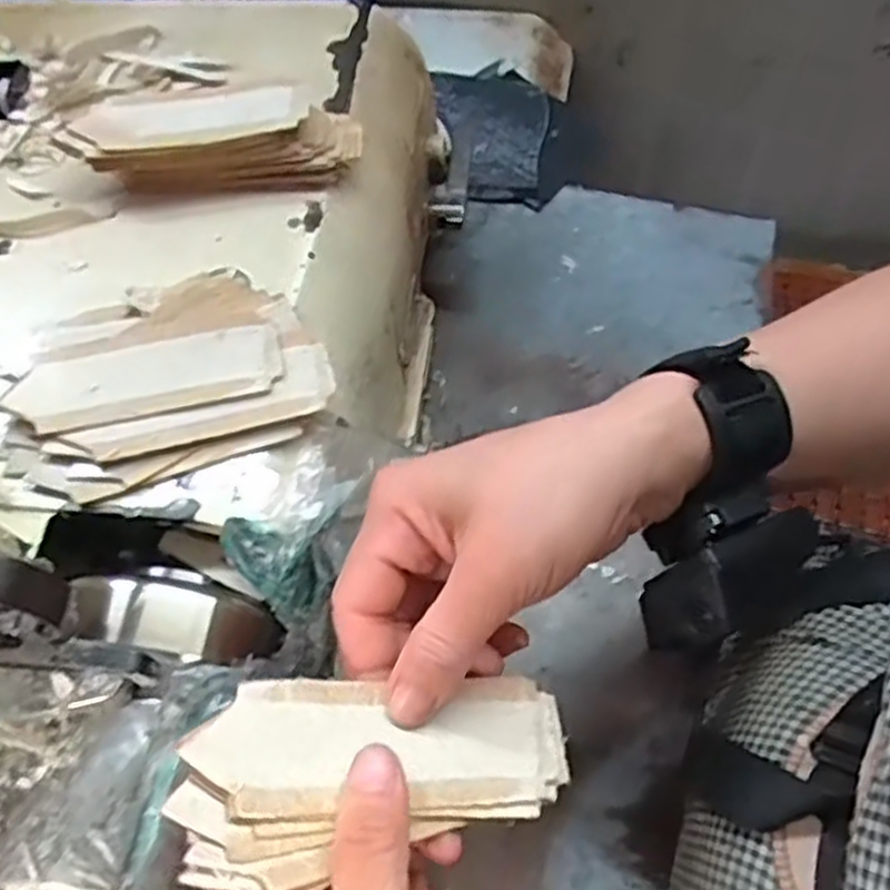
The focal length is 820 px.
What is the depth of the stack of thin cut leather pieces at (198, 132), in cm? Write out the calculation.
Endpoints: (83, 142), (362, 127)
Physical size ≈ 13.4 cm
Apparent size = √((362 - 83)² + (142 - 127)²) = 279 px
Distance from the camera = focal length × physical size / apparent size = 820 × 13.4 / 279 = 39.4 cm
